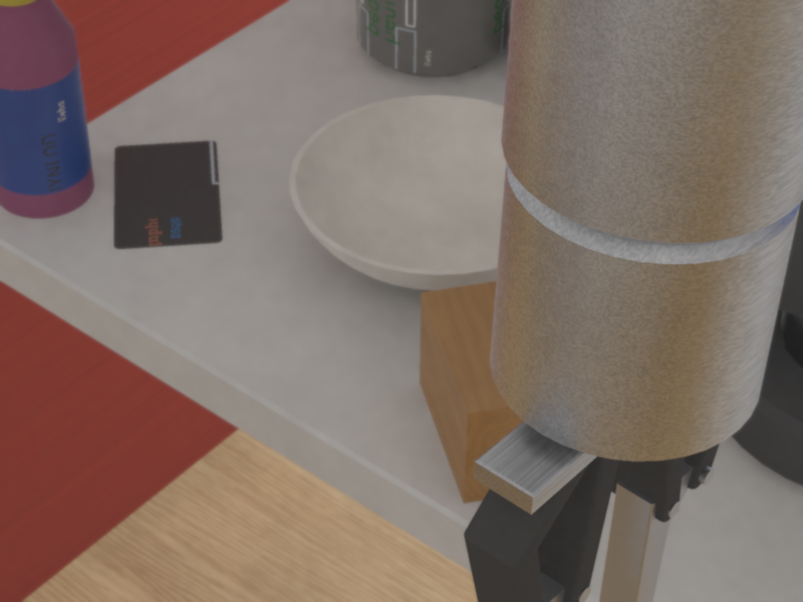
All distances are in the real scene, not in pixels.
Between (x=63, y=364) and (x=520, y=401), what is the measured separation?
1285 mm

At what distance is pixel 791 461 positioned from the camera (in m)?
0.777

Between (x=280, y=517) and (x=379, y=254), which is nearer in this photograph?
(x=379, y=254)

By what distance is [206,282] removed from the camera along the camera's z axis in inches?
34.83

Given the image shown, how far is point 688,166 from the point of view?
32.8 centimetres

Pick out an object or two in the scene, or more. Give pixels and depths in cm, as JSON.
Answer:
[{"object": "bowl", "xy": [408, 190], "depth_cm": 93.5}]

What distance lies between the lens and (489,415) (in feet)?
2.444

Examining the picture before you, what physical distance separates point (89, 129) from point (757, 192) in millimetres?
687

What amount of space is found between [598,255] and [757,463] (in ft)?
1.548

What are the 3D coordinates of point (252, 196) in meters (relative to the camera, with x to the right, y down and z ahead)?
(-0.077, -0.054, 0.936)

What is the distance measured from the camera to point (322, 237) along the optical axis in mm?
852

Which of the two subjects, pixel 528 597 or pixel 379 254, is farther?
pixel 379 254

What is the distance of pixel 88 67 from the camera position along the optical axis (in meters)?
1.482

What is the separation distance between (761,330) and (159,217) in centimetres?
58.7

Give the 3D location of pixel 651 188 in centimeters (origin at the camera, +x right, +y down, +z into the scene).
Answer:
(4.5, -2.0, 33.2)

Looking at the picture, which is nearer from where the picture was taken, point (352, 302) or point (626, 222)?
point (626, 222)

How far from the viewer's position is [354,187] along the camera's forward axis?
36.38 inches

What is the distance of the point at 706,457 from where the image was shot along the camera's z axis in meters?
0.447
